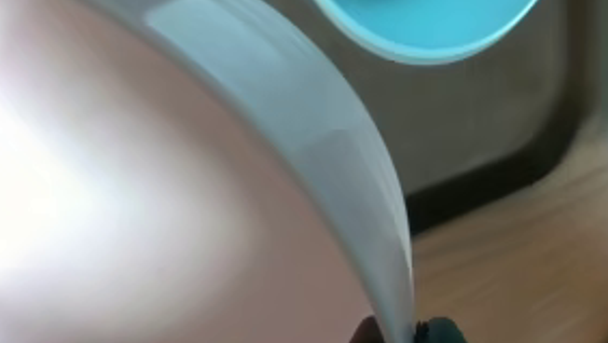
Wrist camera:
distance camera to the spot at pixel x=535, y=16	12 in
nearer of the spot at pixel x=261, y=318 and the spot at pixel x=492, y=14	the spot at pixel x=261, y=318
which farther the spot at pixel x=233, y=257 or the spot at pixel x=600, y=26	the spot at pixel x=600, y=26
